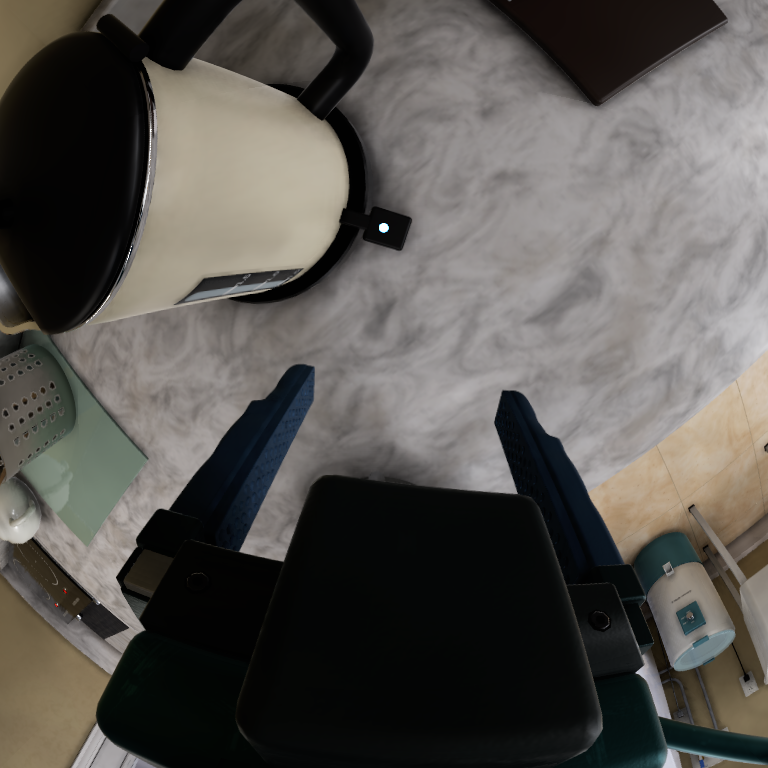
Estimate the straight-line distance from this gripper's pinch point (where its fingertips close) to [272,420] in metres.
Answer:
0.07

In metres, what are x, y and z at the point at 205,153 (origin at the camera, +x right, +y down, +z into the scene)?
(-0.062, -0.080, 0.109)

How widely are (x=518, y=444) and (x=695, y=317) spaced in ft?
0.92

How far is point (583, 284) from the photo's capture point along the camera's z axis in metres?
0.28

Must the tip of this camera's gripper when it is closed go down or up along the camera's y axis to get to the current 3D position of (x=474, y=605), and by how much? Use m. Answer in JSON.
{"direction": "down", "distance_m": 0.017}

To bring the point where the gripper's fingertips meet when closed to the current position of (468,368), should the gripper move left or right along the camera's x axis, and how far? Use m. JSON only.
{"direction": "right", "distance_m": 0.060}

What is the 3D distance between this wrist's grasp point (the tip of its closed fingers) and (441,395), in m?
0.17

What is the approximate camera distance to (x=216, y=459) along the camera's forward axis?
9.8cm

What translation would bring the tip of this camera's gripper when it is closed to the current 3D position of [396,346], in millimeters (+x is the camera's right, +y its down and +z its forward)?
(0, -36, 153)

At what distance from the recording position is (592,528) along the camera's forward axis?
0.09 metres

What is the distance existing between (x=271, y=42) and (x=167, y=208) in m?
0.26

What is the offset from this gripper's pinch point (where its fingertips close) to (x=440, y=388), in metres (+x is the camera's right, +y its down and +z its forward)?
(0.038, -0.001, 0.162)

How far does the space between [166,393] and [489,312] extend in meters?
0.34

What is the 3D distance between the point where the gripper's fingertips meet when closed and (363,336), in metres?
0.16

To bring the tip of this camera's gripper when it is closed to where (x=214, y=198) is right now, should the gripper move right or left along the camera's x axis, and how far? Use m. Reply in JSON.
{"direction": "left", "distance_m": 0.072}

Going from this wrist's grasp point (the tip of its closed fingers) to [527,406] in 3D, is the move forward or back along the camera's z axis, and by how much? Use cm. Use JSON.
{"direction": "back", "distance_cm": 1.9}

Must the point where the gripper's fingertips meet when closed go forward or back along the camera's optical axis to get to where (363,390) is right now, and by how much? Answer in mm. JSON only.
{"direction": "forward", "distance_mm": 173}

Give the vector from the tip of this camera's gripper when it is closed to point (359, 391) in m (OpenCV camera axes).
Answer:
(-0.031, 0.002, 0.174)

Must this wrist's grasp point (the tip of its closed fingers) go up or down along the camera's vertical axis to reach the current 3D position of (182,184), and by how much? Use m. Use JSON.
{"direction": "up", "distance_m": 0.070}

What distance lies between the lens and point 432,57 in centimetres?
22.4
